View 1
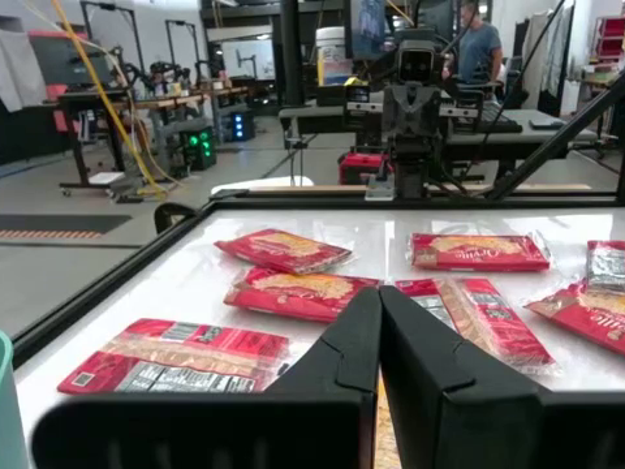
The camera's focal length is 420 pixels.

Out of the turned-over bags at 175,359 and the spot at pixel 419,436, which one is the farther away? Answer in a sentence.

Comparing the turned-over bags at 175,359 with the spot at pixel 419,436, the object at greater depth is the turned-over bags at 175,359.

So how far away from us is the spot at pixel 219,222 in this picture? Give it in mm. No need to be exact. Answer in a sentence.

Measured from the camera, the spot at pixel 219,222 is 740 mm away.

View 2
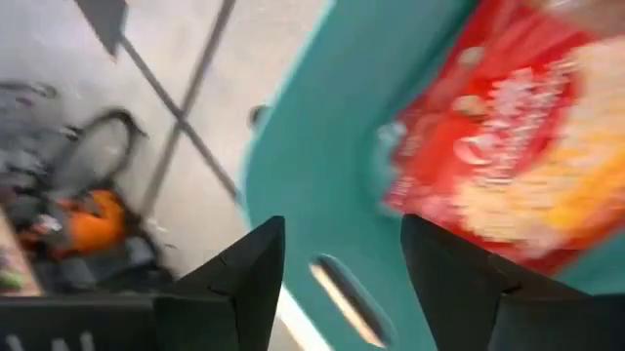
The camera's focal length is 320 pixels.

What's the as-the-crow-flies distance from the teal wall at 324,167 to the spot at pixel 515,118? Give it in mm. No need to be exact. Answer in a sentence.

The spot at pixel 515,118 lies at a distance from the teal wall at 324,167 of about 103 mm.

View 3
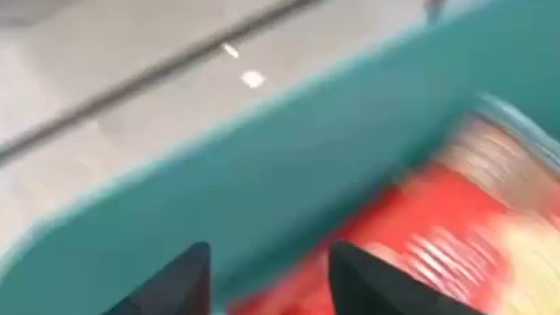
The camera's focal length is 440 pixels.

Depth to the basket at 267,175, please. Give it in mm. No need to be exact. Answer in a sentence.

Relative to the camera, the basket at 267,175 sits at a depth of 182 mm.

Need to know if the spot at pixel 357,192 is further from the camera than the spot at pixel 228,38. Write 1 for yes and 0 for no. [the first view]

0

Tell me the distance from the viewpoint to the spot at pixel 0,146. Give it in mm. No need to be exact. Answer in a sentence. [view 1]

Looking through the camera, the spot at pixel 0,146 is about 5612 mm away.

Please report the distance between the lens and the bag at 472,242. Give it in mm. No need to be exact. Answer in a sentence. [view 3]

The distance between the camera and the bag at 472,242 comes out to 197 mm.

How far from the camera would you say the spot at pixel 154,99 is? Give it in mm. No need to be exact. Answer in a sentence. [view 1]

The spot at pixel 154,99 is at a depth of 4767 mm.

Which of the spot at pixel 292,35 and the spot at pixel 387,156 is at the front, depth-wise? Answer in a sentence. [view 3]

Depth-wise, of the spot at pixel 292,35 and the spot at pixel 387,156, the nearer is the spot at pixel 387,156.

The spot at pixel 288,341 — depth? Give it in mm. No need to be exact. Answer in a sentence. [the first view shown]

The distance between the lens and the spot at pixel 288,341 is 386 mm.

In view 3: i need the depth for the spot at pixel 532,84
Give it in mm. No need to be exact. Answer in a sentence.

Looking through the camera, the spot at pixel 532,84 is about 204 mm away.

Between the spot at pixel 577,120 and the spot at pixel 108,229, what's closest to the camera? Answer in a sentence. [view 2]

Of the spot at pixel 577,120 and the spot at pixel 108,229, the camera is closer to the spot at pixel 577,120.

